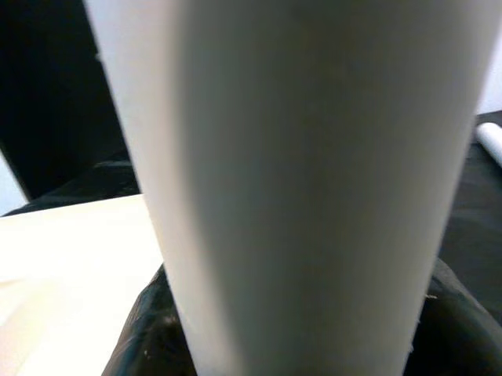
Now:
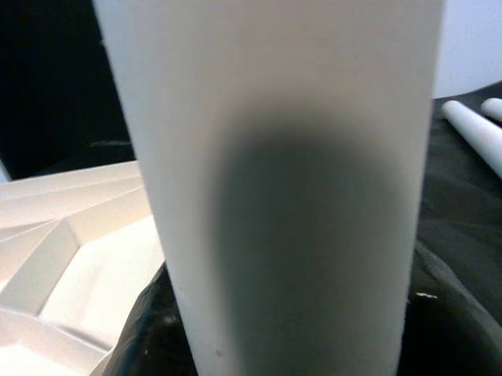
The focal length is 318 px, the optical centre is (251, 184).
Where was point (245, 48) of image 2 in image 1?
out of view
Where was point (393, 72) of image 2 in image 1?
out of view
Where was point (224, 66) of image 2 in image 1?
out of view
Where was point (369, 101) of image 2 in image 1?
out of view
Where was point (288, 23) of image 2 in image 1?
out of view
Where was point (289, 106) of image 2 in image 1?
out of view
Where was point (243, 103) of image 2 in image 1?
out of view
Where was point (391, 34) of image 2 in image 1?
out of view
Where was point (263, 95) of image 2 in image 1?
out of view
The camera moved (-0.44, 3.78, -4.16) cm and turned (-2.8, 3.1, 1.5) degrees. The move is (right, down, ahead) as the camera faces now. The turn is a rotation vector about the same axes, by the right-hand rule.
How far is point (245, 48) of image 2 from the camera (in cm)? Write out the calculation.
Match in image 1: out of view, so can't triangulate
Depth by eye ≈ 4.0 cm
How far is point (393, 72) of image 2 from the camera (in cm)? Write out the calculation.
Match in image 1: out of view, so can't triangulate
Depth by eye ≈ 4.4 cm
